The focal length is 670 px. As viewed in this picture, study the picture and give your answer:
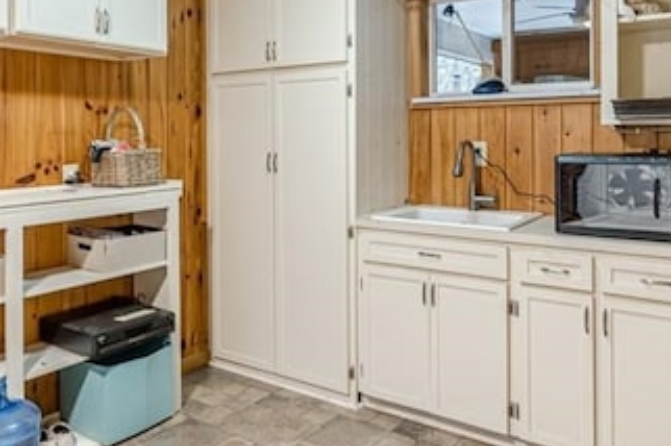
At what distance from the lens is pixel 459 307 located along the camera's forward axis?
2.97 meters

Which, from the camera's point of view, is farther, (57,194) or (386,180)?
(386,180)

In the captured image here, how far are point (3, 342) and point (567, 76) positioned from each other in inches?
109

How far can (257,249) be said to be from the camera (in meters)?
3.56

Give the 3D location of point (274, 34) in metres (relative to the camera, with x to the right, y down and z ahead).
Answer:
(-0.32, -0.97, 3.32)

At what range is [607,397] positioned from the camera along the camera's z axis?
2.69m

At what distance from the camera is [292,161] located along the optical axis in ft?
11.0

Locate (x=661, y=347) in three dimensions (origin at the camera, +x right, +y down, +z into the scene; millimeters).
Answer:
(1154, 426, 2570)

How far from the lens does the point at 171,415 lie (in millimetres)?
3143

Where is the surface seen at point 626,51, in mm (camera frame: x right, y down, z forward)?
(1246, -751, 2914)

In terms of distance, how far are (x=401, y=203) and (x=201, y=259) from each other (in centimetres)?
116

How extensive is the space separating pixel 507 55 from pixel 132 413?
2.41 metres

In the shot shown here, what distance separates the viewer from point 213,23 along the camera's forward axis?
3.52 m

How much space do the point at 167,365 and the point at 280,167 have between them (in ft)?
3.60

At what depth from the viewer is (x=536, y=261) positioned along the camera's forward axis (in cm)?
277

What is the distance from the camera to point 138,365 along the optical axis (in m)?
2.93

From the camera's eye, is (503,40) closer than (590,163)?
No

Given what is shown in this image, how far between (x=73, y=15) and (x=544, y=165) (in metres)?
2.20

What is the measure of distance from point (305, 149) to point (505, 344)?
1274 millimetres

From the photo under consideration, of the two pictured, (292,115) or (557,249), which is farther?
(292,115)

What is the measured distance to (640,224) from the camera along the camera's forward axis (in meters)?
2.64
